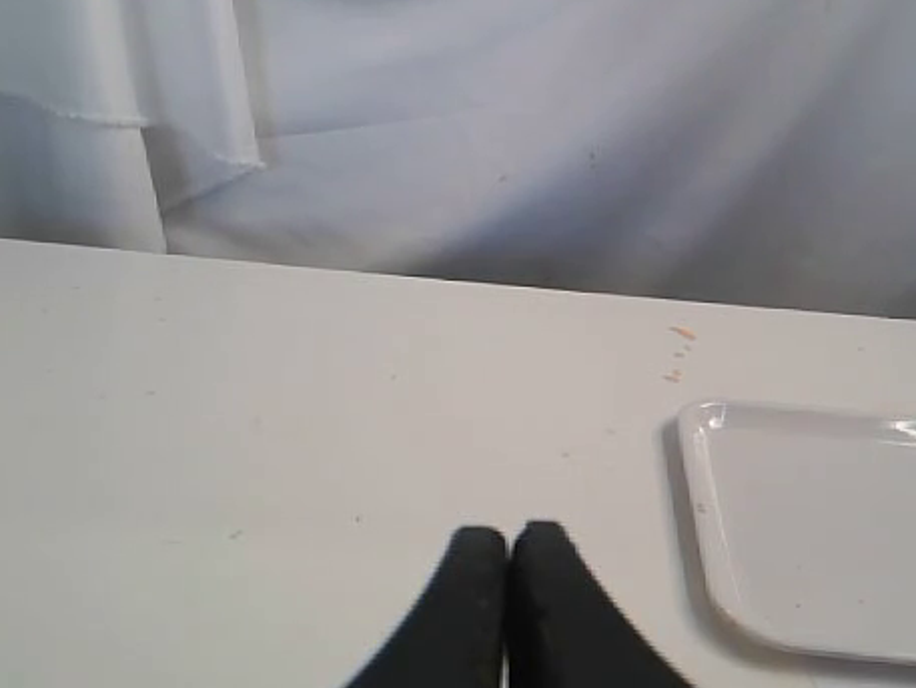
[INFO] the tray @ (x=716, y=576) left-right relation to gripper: right
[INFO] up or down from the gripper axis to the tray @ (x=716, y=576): down
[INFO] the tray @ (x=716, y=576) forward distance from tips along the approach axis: 10.9 inches
